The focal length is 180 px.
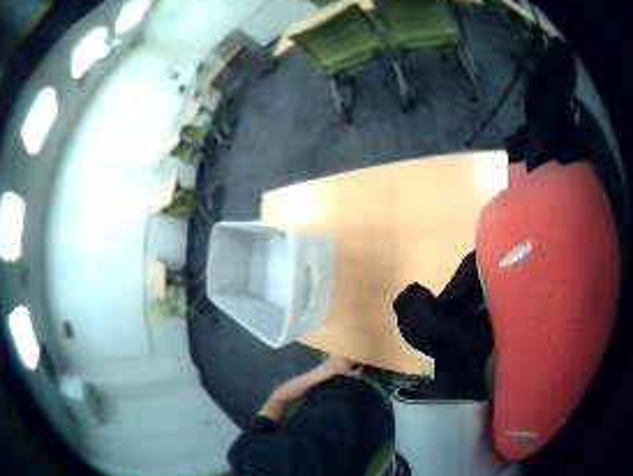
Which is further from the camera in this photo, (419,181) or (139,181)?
(139,181)

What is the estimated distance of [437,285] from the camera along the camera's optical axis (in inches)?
12.18

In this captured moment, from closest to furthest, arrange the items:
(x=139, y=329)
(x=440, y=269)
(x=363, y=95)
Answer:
(x=440, y=269), (x=363, y=95), (x=139, y=329)

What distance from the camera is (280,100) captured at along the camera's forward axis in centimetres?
158.2

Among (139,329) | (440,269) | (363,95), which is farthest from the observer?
(139,329)

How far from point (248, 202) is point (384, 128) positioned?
1344 millimetres

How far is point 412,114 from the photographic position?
0.90 meters

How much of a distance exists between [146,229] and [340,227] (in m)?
2.81

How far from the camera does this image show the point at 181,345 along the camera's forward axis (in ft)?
7.18

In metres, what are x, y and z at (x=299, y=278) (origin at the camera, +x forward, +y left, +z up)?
(0.333, 0.031, -0.076)

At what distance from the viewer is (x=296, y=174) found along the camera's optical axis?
1.36m

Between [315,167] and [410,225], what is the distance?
1.07 metres

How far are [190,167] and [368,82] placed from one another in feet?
9.27

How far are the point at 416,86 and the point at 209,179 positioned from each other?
2.63 m

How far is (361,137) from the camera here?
42.96 inches

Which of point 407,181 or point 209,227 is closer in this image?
point 407,181

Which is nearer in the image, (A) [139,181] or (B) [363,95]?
(B) [363,95]

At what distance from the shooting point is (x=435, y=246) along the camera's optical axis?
12.60 inches

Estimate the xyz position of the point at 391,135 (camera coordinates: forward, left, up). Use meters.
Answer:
(0.982, -0.494, 0.621)

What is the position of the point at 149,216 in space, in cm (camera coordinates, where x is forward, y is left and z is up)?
(184.9, 236.6, 23.8)

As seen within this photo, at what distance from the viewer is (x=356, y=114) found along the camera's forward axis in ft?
3.65

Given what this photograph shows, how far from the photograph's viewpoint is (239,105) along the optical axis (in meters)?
2.08

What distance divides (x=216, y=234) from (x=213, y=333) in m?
2.18
